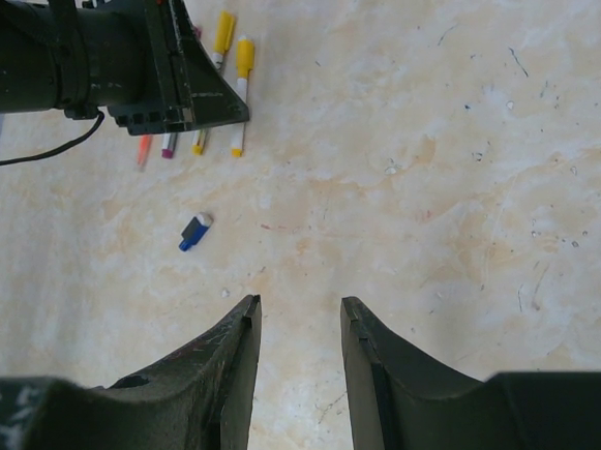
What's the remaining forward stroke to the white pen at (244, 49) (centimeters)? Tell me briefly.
Estimated 29.2cm.

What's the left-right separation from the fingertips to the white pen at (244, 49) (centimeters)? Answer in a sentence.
It comes to 5.6cm left.

